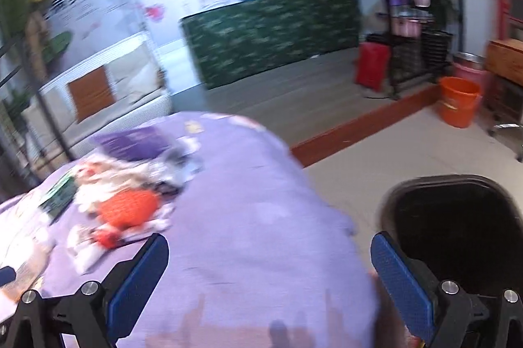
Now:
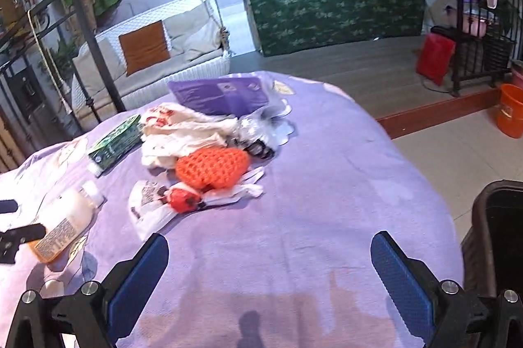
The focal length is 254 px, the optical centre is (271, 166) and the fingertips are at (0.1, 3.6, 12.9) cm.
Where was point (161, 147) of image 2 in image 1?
[90, 194]
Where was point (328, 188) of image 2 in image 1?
[217, 215]
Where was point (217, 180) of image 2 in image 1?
[130, 219]
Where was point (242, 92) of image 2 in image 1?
[149, 139]
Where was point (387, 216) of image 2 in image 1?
[264, 234]
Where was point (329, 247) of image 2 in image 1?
[210, 267]
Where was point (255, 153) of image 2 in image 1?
[163, 192]
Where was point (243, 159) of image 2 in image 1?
[151, 198]
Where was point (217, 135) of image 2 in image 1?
[132, 180]
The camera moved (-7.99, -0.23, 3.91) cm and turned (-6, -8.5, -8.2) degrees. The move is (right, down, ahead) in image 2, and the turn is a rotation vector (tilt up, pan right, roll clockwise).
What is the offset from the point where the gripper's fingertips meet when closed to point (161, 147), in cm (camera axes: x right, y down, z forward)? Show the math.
Same point in image 1: (90, 194)
Lens distortion: too large to triangulate
Depth: about 28.3 cm
Right of the camera: about -13.1 cm
Down from the camera: about -2.3 cm
From the fingertips = (right, down, depth) - fingertips = (-13.1, -2.3, 28.3) - (0.1, 3.6, 12.9) = (-13.2, -5.9, 15.4) cm
Between the fingers? no
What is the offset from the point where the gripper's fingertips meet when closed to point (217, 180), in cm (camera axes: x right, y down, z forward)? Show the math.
Same point in image 1: (130, 219)
Lens distortion: too large to triangulate
Depth: about 25.6 cm
Right of the camera: about -5.6 cm
Down from the camera: about 1.5 cm
From the fingertips = (right, down, depth) - fingertips = (-5.6, 1.5, 25.6) - (0.1, 3.6, 12.9) = (-5.7, -2.1, 12.7) cm
Between the fingers? no
